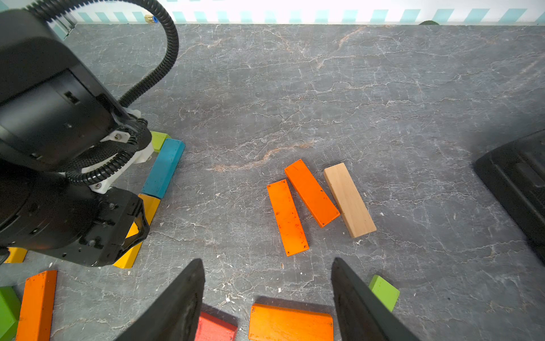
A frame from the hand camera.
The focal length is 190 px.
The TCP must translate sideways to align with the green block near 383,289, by 0.127 meters to the right.
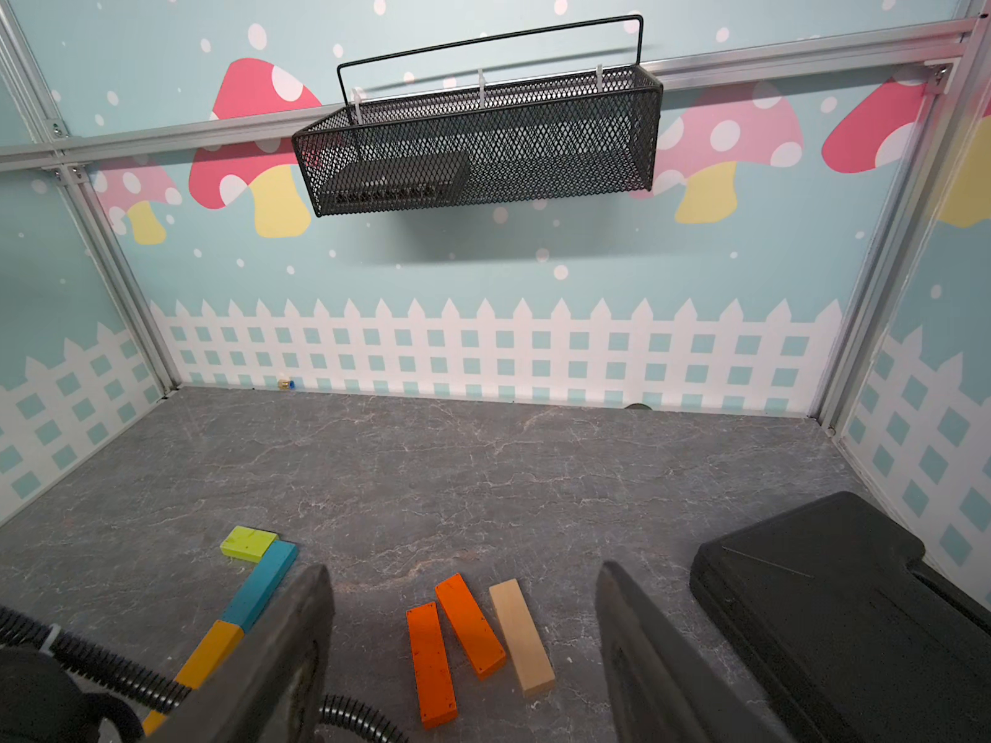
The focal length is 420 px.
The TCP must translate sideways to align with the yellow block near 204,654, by 0.247 meters to the left.
